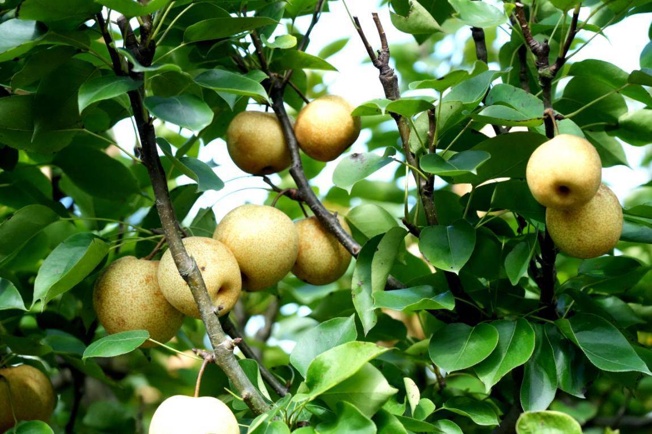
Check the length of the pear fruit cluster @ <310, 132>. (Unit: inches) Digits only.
5.8
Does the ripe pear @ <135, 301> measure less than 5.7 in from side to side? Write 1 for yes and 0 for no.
1
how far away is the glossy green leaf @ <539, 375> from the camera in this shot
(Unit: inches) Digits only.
38.2
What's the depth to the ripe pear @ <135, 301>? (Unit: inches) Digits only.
39.7
